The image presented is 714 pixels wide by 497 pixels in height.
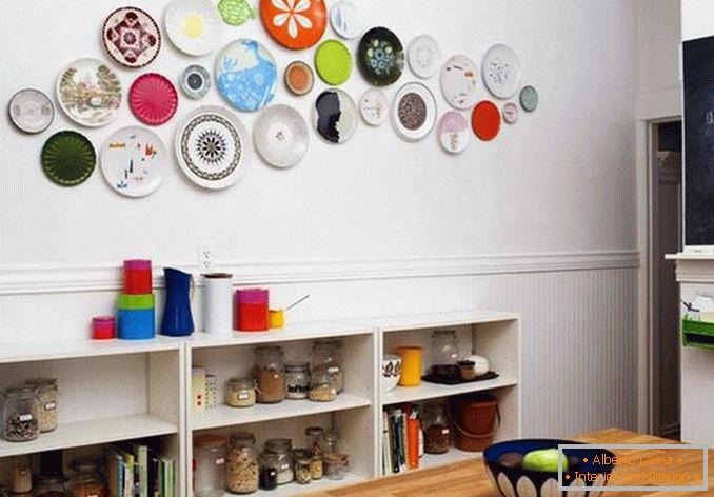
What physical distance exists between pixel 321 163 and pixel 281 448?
118 cm

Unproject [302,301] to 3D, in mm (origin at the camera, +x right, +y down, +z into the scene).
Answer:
(-225, 221, 3336)

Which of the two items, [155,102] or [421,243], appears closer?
[155,102]

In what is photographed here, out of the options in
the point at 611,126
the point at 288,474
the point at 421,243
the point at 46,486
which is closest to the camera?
the point at 46,486

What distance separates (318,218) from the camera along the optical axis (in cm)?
341

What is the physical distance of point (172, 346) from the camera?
2.67m

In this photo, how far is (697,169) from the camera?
11.2ft

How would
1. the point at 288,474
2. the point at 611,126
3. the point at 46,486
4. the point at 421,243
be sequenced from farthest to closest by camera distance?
1. the point at 611,126
2. the point at 421,243
3. the point at 288,474
4. the point at 46,486

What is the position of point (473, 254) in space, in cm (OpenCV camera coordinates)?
(57, 3, 395)

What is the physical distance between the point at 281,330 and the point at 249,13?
1262mm

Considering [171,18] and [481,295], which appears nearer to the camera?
[171,18]

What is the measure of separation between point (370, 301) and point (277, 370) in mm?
616

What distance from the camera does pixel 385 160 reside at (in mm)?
3627

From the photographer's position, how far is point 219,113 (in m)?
3.11

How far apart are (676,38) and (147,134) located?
3.16 meters

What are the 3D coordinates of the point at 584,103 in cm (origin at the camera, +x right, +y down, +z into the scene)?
(127, -80, 447)

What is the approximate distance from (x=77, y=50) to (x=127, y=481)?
4.90 feet

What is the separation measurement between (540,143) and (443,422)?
1.58 metres

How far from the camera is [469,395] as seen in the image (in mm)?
3680

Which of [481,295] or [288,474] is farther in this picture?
[481,295]

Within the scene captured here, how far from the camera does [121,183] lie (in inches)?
114

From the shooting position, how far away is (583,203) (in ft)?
14.6

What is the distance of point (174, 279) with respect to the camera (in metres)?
2.88
